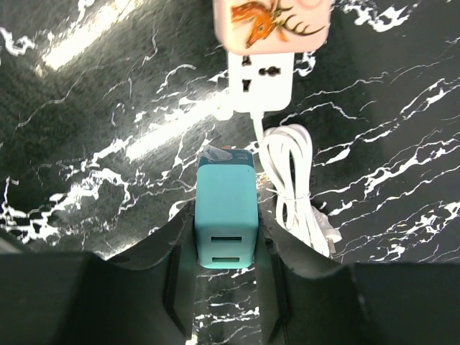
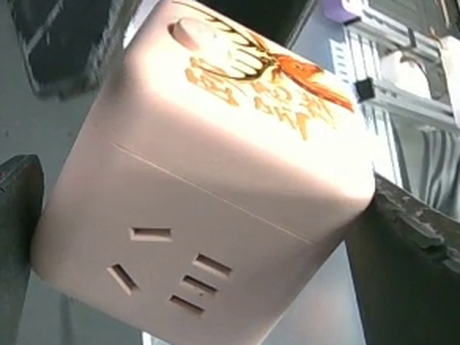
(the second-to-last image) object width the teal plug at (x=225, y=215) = 0.026 m
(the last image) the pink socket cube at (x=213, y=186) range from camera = 0.115 m
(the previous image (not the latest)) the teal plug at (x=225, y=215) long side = 0.056 m
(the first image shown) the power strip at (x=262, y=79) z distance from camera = 0.214 m
